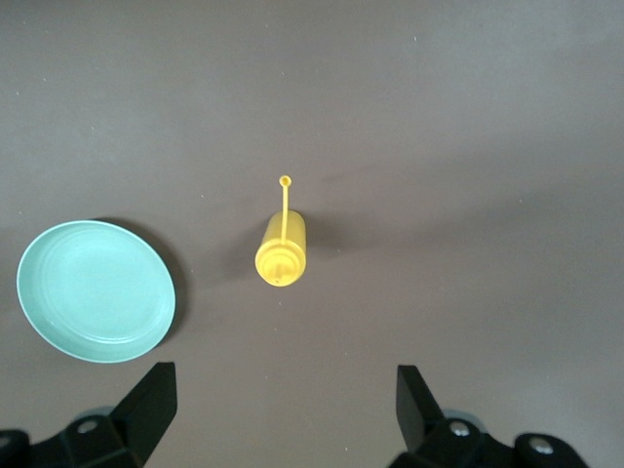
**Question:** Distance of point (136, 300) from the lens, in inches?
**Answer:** 19.9 inches

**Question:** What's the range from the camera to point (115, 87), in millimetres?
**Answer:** 440 millimetres

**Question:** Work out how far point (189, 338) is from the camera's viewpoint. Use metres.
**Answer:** 0.530 metres

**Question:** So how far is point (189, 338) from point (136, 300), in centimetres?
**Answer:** 9.0 centimetres

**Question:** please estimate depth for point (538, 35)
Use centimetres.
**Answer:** 43.8 centimetres

